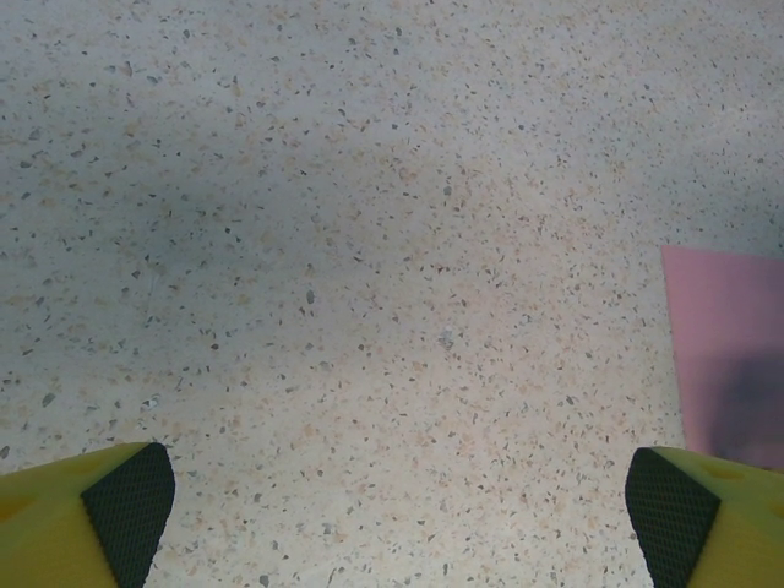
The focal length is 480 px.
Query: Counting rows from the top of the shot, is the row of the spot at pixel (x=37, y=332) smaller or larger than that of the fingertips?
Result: Smaller
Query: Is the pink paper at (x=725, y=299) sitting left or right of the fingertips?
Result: Right
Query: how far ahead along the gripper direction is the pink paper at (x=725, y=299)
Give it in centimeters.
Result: About 19.4 cm
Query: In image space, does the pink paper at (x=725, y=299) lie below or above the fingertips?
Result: Above
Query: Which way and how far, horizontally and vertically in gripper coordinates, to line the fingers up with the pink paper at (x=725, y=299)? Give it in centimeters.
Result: Right by 20.1 cm / down by 6.3 cm
